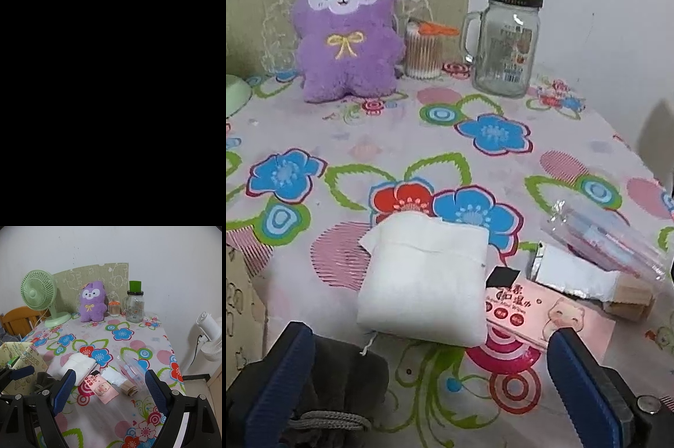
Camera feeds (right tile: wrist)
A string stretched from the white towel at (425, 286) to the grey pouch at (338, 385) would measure 7.6 cm.
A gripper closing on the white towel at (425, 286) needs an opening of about 7.1 cm.
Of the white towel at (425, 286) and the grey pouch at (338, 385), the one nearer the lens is the grey pouch.
